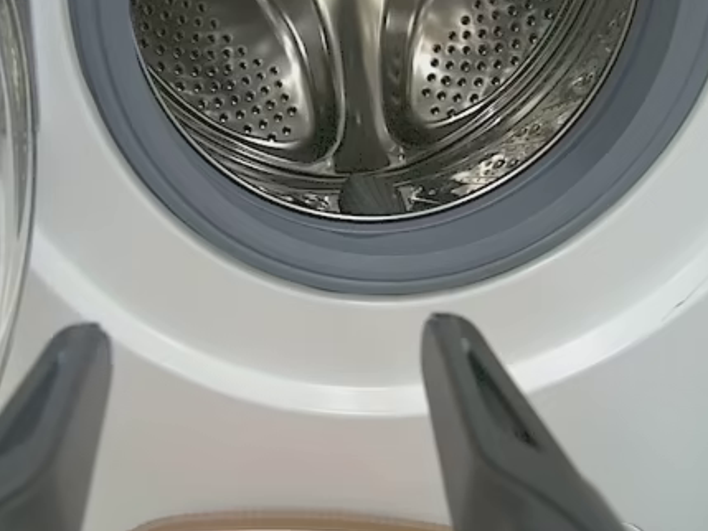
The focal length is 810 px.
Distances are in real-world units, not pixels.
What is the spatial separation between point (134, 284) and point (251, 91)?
31.0 centimetres

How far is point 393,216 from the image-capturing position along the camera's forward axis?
0.487 meters

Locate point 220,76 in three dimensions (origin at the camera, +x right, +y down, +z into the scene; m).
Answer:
(-0.118, -0.164, 0.695)

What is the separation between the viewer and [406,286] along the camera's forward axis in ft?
1.576

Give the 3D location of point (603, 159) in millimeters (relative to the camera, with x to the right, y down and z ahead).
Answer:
(132, -58, 450)

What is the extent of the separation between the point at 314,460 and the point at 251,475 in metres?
0.041

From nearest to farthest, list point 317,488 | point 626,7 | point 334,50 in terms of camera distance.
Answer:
point 626,7 → point 317,488 → point 334,50

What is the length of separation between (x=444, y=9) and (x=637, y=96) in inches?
11.76

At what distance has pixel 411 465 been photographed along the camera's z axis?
533 mm

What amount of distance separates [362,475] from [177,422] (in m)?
0.125

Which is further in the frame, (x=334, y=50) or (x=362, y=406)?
(x=334, y=50)

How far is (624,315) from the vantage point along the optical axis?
500 mm

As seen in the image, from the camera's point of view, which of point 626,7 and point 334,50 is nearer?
point 626,7

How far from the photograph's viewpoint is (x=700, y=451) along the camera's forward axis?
553mm

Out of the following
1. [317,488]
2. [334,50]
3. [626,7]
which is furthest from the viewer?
[334,50]

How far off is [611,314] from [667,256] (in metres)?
0.047

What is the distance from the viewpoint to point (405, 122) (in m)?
0.744

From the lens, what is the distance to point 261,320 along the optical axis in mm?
477

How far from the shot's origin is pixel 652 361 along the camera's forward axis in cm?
50.6

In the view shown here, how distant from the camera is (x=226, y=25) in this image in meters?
0.665

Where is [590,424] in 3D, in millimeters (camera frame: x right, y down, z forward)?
(143, 98, 529)

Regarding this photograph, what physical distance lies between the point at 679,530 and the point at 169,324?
38.2cm
